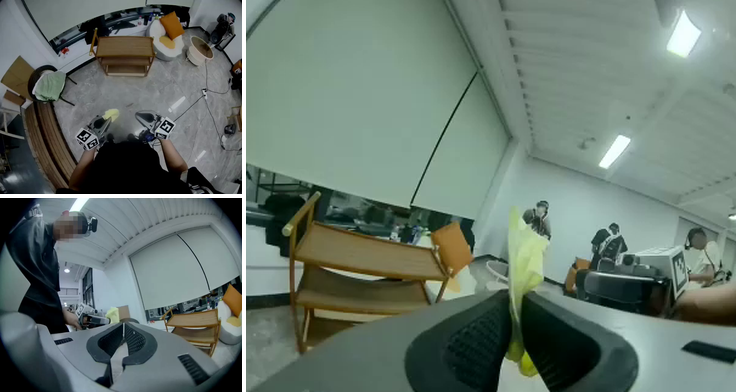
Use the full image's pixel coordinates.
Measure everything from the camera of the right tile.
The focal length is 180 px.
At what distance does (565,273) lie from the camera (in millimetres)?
3647

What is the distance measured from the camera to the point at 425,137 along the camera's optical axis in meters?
1.732

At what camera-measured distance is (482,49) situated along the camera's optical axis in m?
1.740

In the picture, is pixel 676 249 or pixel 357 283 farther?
pixel 357 283

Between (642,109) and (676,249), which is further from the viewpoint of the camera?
(642,109)

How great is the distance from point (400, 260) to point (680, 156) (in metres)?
3.716

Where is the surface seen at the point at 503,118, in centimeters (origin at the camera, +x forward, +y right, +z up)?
(305.7, 19.4, 134.2)

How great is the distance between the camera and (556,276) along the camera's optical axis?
367.5cm

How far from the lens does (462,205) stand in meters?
2.817

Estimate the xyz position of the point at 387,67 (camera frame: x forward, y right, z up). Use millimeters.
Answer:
(1115, -766, 928)

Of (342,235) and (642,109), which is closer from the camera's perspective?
(342,235)

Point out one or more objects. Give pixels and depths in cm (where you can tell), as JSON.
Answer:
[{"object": "ceiling", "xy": [581, 3]}, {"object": "shelf", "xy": [357, 260], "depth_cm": 65.2}]

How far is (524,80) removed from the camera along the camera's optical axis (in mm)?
2370

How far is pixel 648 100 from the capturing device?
1599 millimetres

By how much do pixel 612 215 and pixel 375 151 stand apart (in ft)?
14.434

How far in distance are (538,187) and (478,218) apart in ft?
5.363

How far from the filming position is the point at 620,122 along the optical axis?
2201mm

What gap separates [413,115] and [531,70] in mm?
1658
